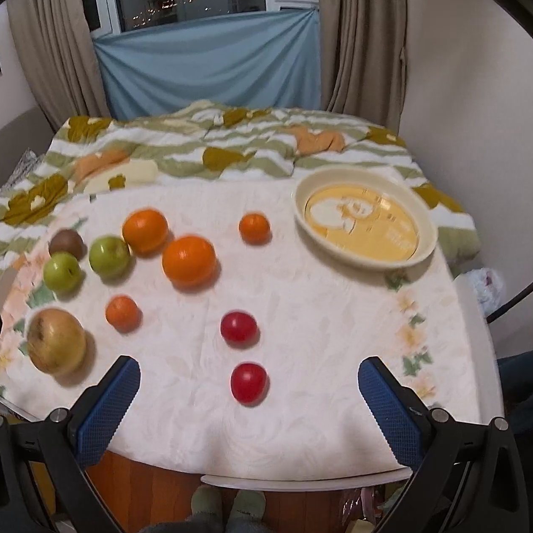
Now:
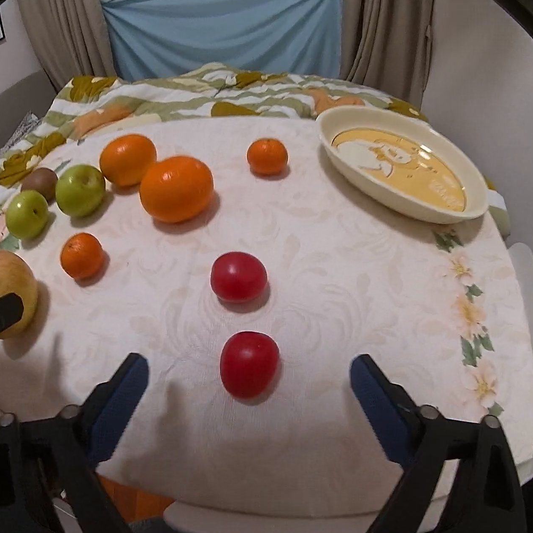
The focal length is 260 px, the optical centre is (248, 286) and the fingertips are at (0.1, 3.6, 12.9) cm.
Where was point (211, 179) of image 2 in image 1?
[213, 252]
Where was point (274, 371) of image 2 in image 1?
[264, 386]
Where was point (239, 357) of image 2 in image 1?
[242, 378]
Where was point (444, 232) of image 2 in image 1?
[395, 274]
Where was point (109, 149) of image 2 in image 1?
[130, 223]
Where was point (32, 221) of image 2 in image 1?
[68, 280]
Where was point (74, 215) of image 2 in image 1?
[105, 275]
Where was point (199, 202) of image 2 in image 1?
[207, 271]
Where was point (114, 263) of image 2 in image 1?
[146, 317]
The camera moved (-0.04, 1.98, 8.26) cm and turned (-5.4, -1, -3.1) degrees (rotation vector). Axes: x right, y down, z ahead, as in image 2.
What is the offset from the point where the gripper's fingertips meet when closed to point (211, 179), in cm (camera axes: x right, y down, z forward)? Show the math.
Same point in image 1: (213, 252)
Lens distortion: too large to triangulate
Estimated depth ≈ 18.4 cm
Right of the camera ≈ -2.8 cm
Down from the camera ≈ -8.1 cm
Offset = (right, down, depth) - fingertips = (-2.8, -8.1, 18.4) - (0.1, 3.6, 12.9) = (-2.9, -11.7, 5.5) cm
Between the fingers? no
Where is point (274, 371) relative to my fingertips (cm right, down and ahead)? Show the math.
Same point in image 1: (264, 386)
Lens distortion: too large to triangulate
Estimated depth ≈ 12.3 cm
Right of the camera ≈ 1.3 cm
Down from the camera ≈ 4.2 cm
Offset = (right, down, depth) - fingertips = (1.3, 4.2, 12.3) - (0.1, 3.6, 12.9) = (1.2, 0.6, -0.6) cm
Between the fingers? yes
